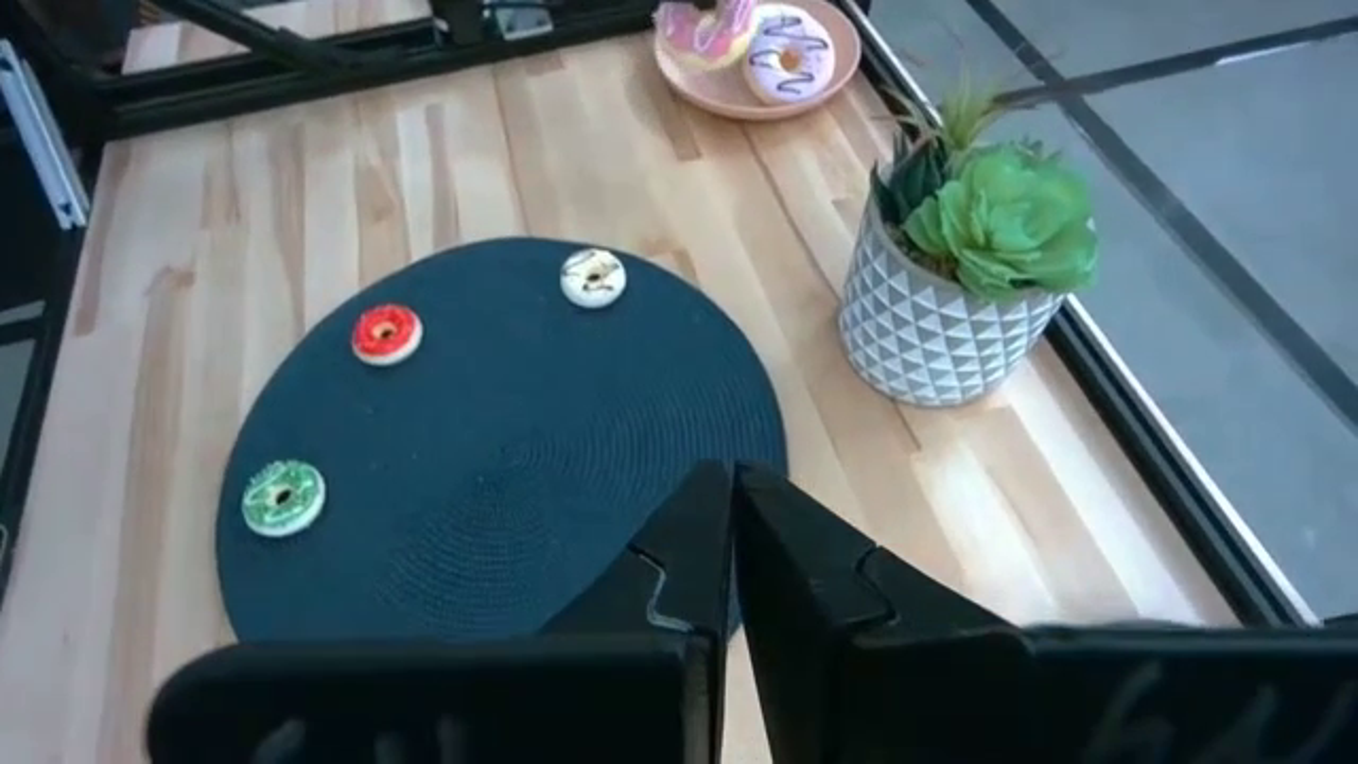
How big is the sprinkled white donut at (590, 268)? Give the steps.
True size ≈ 4.8 cm
Edges: (561, 279), (624, 279)
Size in the image = 624 - 561 = 63 px
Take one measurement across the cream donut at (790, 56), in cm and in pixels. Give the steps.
True size ≈ 7.9 cm
Edges: (745, 55), (832, 55)
Size in the image = 832 - 745 = 87 px
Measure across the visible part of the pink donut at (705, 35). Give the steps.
True size ≈ 8.8 cm
Edges: (658, 33), (752, 33)
Size in the image = 752 - 658 = 94 px
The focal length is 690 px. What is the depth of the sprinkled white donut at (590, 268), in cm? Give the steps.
Depth = focal length · true size / size in the image = 690 · 4.8 / 63 = 52.6 cm
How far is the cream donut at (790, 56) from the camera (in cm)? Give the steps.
Depth = focal length · true size / size in the image = 690 · 7.9 / 87 = 62.7 cm
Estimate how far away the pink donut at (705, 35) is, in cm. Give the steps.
Depth = focal length · true size / size in the image = 690 · 8.8 / 94 = 64.6 cm
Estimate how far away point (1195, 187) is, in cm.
175.0
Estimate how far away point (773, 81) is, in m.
0.617
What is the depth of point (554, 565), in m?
0.428
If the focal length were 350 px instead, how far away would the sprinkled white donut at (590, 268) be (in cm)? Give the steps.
Depth = focal length · true size / size in the image = 350 · 4.8 / 63 = 26.7 cm
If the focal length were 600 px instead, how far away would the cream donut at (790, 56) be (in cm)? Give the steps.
Depth = focal length · true size / size in the image = 600 · 7.9 / 87 = 54.5 cm
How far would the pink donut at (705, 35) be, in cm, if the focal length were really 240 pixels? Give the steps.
Depth = focal length · true size / size in the image = 240 · 8.8 / 94 = 22.5 cm
